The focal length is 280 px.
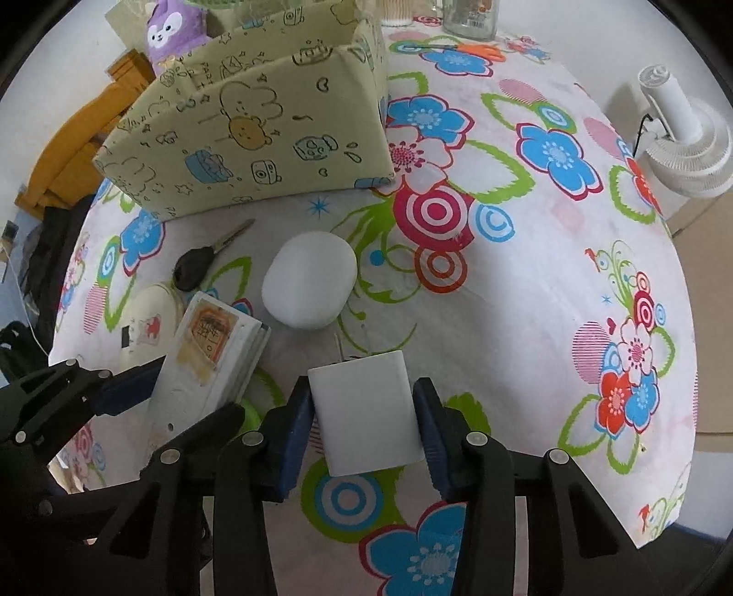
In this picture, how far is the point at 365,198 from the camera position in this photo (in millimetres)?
169

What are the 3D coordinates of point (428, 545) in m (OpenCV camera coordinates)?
(0.035, 0.127, 0.113)

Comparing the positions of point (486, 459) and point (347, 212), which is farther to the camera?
point (347, 212)

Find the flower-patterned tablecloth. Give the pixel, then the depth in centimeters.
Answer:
[527,276], 14.2 centimeters

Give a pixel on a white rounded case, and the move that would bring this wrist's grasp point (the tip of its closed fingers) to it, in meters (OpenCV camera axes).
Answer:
[310, 278], offset (-0.029, -0.054, 0.013)

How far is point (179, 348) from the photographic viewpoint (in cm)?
11.9

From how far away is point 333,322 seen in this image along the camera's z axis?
0.499 ft

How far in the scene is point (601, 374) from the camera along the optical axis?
121 millimetres

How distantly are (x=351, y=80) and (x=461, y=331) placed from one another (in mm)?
132

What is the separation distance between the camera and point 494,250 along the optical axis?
0.489 feet

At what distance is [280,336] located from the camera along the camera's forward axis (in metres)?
0.154

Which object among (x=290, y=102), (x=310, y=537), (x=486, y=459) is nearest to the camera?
(x=486, y=459)

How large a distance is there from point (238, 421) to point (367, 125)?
153 mm

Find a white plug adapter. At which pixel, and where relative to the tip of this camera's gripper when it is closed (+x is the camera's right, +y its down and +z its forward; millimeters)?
[366, 407], offset (0, -1, -27)

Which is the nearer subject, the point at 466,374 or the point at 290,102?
the point at 290,102

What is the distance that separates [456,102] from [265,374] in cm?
26.0

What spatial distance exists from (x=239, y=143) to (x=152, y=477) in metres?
0.153

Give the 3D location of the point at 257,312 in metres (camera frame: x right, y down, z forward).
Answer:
(-0.064, -0.001, 0.160)

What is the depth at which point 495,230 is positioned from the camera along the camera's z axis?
0.151m

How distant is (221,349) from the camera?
0.116 meters
